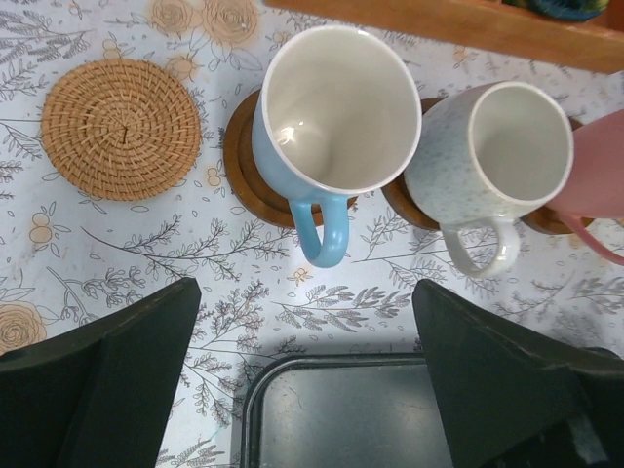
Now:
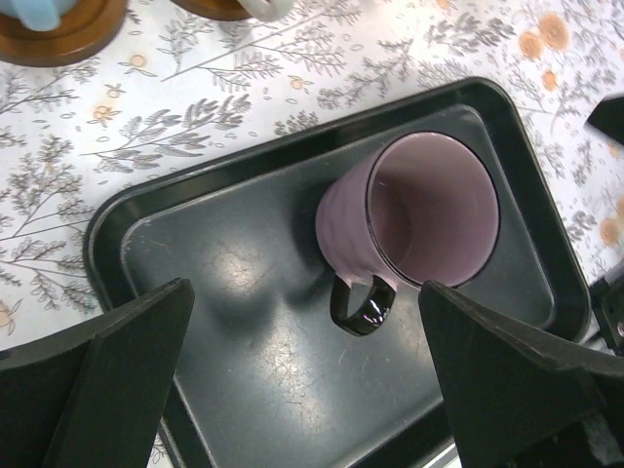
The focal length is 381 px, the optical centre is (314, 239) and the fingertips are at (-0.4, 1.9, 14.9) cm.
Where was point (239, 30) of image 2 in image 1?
[426, 238]
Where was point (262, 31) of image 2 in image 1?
[444, 244]
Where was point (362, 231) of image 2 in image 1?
out of view
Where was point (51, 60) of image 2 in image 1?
[281, 223]
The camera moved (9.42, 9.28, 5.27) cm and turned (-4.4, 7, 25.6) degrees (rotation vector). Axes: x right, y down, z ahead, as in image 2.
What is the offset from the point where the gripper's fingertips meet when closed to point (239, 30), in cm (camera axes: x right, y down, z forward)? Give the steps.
Same point in image 1: (426, 238)
Lens distortion: small
Without the rotation = (426, 238) rotated by (4.4, -7, -25.6) degrees = (362, 173)
Disparity in y = 173 − 30 = 143 px
Pixels from centre = 173 − 239 = -66 px
Depth = (focal length × move down − pixels from centre × move ahead) / disparity = (381 × 9.28 − (-66) × 5.27) / 143 = (3535.68 − (-347.82)) / 143 = 3883.5 / 143 = 27.2 cm
Right of the camera ≈ -5.4 cm
Down from the camera ≈ -15.1 cm
From the fingertips = (right, down, depth) − fingertips = (-5.4, -15.1, 27.2) − (-0.4, 1.9, 14.9) = (-5.0, -17.0, 12.3) cm
Between the fingers? no
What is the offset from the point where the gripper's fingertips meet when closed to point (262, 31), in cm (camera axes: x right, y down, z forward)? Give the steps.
Same point in image 1: (444, 244)
Lens distortion: small
Without the rotation = (444, 244) rotated by (4.4, -7, -25.6) degrees = (379, 171)
Disparity in y = 171 − 31 = 140 px
Pixels from centre = 171 − 239 = -68 px
Depth = (focal length × move down − pixels from centre × move ahead) / disparity = (381 × 9.28 − (-68) × 5.27) / 140 = (3535.68 − (-358.36)) / 140 = 3894.04 / 140 = 27.8 cm
Right of the camera ≈ -3.8 cm
Down from the camera ≈ -15.3 cm
From the fingertips = (right, down, depth) − fingertips = (-3.8, -15.3, 27.8) − (-0.4, 1.9, 14.9) = (-3.4, -17.2, 12.9) cm
Between the fingers? no
